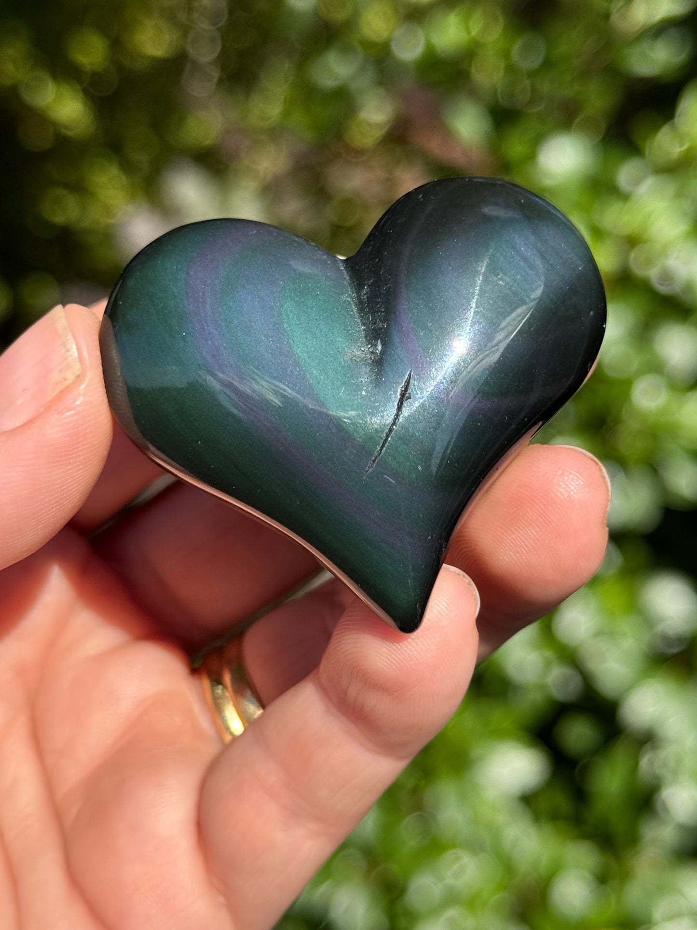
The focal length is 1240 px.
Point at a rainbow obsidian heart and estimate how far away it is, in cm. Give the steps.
Pixel: (359, 367)
Opposite edges: (117, 412), (604, 323)
Apparent size = √((604 - 117)² + (412 - 323)²) = 495 px
Real size ≈ 5.2 cm
Depth = focal length × real size / apparent size = 1240 × 5.2 / 495 = 13.0 cm
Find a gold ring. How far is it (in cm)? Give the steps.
Pixel: (228, 690)
Opposite edges: (221, 646), (237, 736)
Apparent size = √((237 - 221)² + (736 - 646)²) = 91 px
Real size ≈ 1.1 cm
Depth = focal length × real size / apparent size = 1240 × 1.1 / 91 = 15.0 cm
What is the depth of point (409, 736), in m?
0.14
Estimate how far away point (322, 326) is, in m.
0.13
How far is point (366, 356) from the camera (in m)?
0.13
